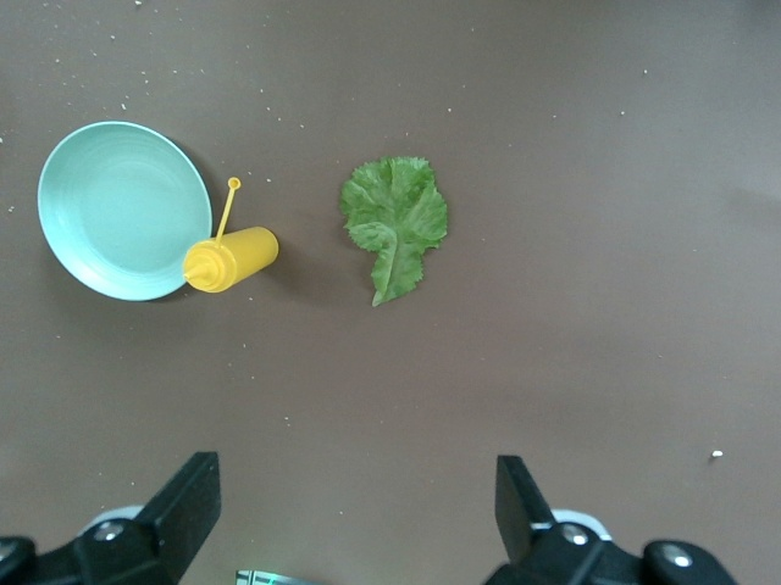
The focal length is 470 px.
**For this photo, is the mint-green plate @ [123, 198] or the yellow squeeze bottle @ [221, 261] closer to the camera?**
The yellow squeeze bottle.

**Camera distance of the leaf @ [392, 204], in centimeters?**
52.7cm.

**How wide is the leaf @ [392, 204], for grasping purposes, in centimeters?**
10.9cm.

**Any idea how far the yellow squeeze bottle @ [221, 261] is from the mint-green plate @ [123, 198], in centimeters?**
22.9cm.

